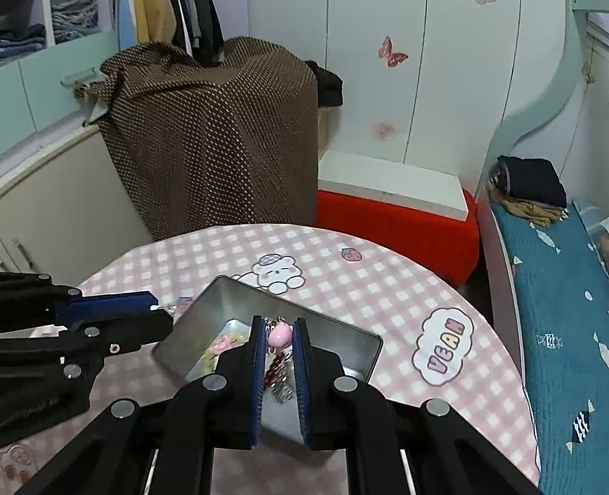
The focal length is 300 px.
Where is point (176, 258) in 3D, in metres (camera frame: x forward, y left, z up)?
(0.351, 0.160, -0.014)

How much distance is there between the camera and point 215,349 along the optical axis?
25.3 centimetres

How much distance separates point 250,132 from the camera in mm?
649

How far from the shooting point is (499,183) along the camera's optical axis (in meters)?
0.970

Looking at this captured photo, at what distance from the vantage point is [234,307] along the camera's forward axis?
0.264m

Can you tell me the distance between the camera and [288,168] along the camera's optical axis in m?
0.863

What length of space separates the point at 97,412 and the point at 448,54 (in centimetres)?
139.1

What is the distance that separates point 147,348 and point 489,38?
4.567 feet

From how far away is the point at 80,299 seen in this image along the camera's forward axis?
11.7 centimetres

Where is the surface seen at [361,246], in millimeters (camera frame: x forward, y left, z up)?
(372, -72, 1)

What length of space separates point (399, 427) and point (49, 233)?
0.890 metres

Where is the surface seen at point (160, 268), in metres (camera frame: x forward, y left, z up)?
(0.336, 0.176, -0.025)

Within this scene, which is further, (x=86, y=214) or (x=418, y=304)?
(x=86, y=214)

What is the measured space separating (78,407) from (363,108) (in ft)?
4.365

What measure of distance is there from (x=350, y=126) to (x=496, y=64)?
2.387 feet

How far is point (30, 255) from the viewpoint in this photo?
0.538 meters

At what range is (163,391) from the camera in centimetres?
22.2

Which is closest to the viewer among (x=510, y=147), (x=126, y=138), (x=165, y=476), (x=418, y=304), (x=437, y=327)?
(x=165, y=476)

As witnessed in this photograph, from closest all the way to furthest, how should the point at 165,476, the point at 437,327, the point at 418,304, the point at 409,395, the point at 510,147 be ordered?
the point at 165,476, the point at 409,395, the point at 437,327, the point at 418,304, the point at 510,147

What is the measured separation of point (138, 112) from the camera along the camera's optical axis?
642mm

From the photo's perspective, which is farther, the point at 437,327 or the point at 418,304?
the point at 418,304

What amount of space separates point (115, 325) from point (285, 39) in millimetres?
1321

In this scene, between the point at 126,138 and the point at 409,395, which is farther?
the point at 126,138
